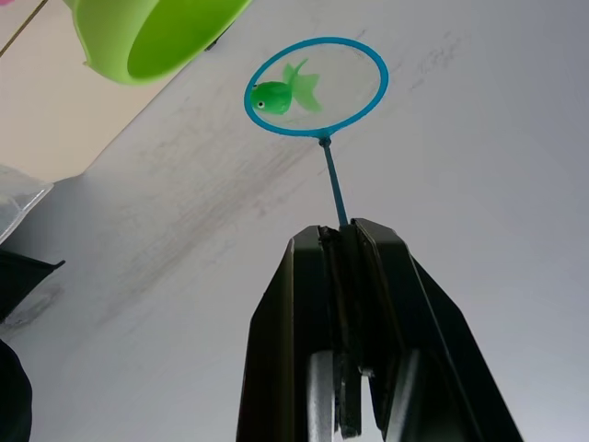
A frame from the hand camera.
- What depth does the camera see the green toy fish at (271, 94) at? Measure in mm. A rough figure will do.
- 181 millimetres
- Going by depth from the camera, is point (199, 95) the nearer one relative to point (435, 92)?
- no
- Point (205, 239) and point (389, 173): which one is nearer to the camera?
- point (389, 173)
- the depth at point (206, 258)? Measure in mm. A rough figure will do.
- 645 millimetres
